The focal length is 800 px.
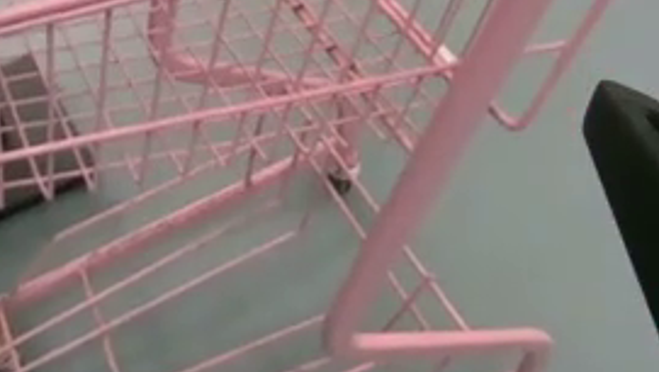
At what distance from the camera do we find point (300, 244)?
1.090m

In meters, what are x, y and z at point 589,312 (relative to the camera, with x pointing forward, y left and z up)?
(1.105, -0.330, -0.163)

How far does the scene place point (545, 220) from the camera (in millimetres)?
1181

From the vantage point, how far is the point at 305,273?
1068mm

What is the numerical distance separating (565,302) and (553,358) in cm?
8.3

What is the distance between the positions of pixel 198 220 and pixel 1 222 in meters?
0.297

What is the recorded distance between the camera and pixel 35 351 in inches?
36.23

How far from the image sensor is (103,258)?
1.000 m

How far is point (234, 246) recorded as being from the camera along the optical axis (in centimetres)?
107.3

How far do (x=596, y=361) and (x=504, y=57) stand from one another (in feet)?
2.418

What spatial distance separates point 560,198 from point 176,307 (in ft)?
1.884

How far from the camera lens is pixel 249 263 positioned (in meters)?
1.060

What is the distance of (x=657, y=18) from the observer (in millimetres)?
1550

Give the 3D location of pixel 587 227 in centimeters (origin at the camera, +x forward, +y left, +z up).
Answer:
(118.2, -35.2, -5.7)

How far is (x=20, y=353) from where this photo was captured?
91.1 centimetres

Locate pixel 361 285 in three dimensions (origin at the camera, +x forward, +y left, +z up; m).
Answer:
(0.555, -0.019, -0.068)
